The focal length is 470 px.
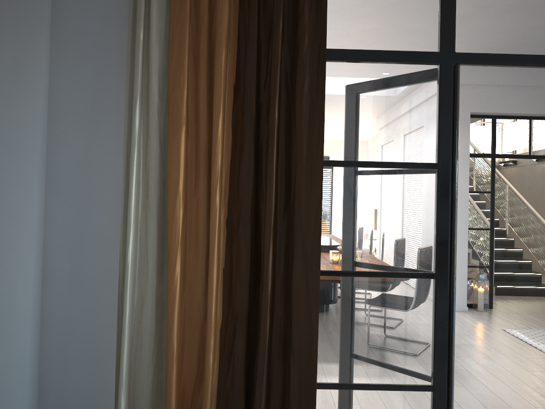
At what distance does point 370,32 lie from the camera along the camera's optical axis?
2.22 m

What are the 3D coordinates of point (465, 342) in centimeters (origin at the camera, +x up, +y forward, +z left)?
(-157, 492, -201)

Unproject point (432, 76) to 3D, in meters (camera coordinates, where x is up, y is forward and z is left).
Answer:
(0.55, 2.22, -0.76)

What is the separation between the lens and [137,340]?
190 centimetres

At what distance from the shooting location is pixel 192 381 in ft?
6.16

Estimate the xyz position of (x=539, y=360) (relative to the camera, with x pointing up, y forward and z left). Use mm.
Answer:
(-1573, 4402, -2490)

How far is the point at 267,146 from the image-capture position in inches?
72.8

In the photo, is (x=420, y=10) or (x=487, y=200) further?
(x=487, y=200)

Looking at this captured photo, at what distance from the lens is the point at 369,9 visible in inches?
87.6

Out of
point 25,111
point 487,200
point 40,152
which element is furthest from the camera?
point 487,200

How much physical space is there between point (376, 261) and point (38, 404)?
62.4 inches

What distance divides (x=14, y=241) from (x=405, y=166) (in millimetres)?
1675

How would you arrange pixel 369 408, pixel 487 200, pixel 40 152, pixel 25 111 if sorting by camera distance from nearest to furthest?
pixel 25 111 → pixel 40 152 → pixel 369 408 → pixel 487 200

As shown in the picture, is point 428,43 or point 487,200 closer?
point 428,43

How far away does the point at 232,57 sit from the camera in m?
1.94

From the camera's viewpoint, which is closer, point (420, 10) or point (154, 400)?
point (154, 400)

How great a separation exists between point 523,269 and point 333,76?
742 cm

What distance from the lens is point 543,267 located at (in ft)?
25.8

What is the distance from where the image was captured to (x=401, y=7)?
223cm

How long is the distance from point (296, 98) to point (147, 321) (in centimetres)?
107

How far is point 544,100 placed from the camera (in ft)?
21.1

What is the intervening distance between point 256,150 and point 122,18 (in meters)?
0.81

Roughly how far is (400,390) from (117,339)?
1294 millimetres
